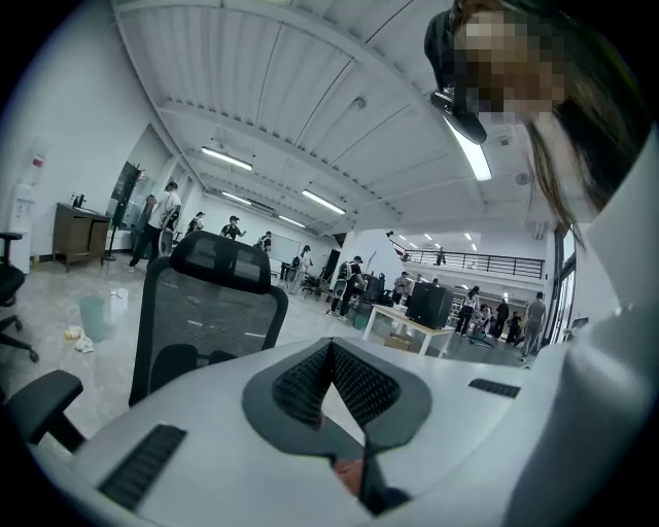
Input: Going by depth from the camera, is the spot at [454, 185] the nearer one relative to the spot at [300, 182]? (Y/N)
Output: Y
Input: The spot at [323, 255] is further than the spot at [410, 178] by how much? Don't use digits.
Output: three hundred forty-one centimetres
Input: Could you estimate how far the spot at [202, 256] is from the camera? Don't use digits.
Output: forty-five centimetres
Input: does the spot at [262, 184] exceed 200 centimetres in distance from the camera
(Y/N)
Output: Y
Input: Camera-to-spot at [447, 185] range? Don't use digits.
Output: two hundred seven centimetres
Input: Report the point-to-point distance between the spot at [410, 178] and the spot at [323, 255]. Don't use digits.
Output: three hundred ninety-six centimetres
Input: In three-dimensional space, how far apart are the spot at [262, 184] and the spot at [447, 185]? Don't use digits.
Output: four hundred thirty-eight centimetres
